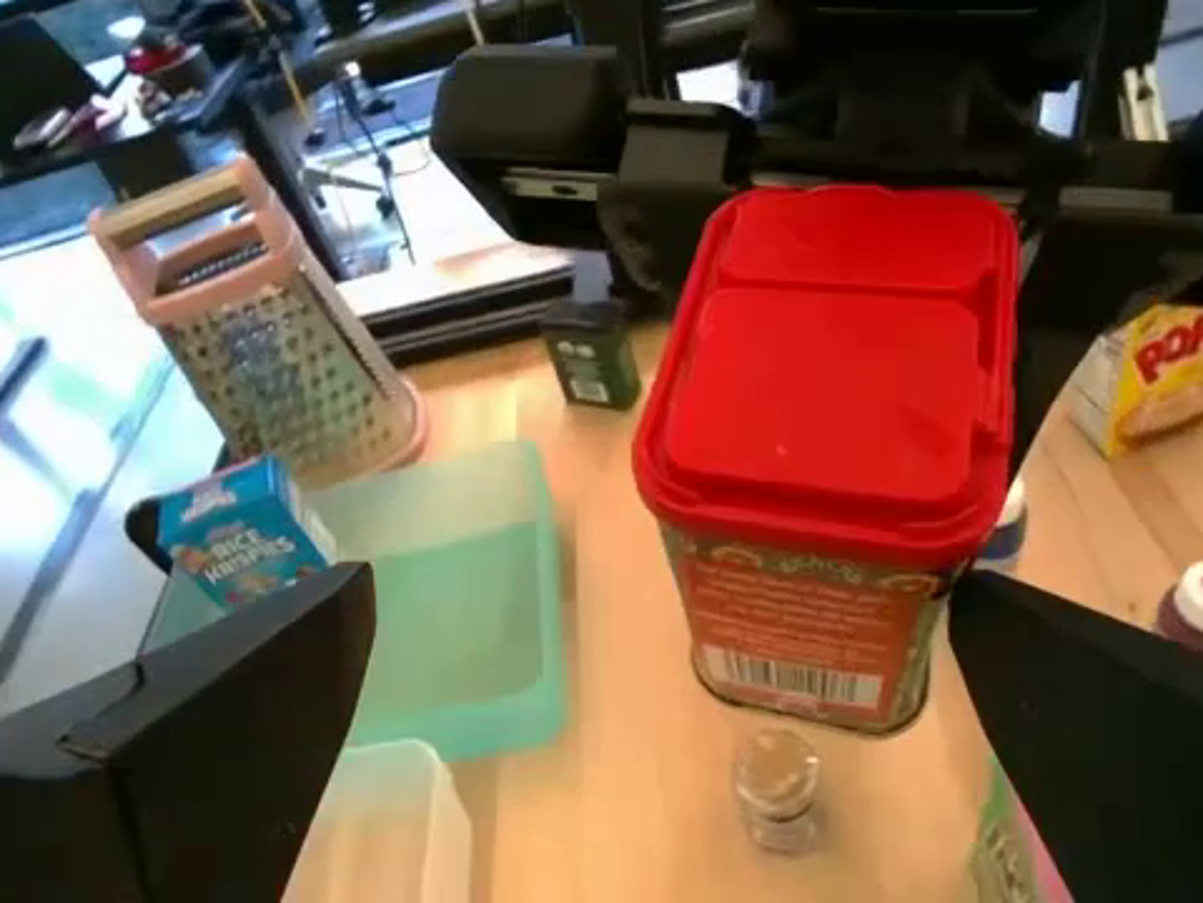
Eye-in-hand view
Compute the real length of the red-lidded container.
95 millimetres
The red-lidded container: how wide?
48 millimetres
